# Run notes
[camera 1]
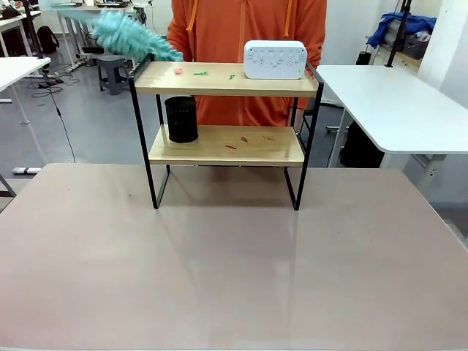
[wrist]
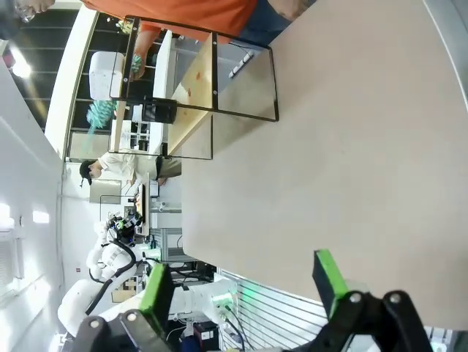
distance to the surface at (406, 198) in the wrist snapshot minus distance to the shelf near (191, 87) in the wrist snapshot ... -33.6 centimeters
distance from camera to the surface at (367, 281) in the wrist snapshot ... 34.6 centimeters
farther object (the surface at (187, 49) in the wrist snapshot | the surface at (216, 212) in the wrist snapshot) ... the surface at (187, 49) in the wrist snapshot
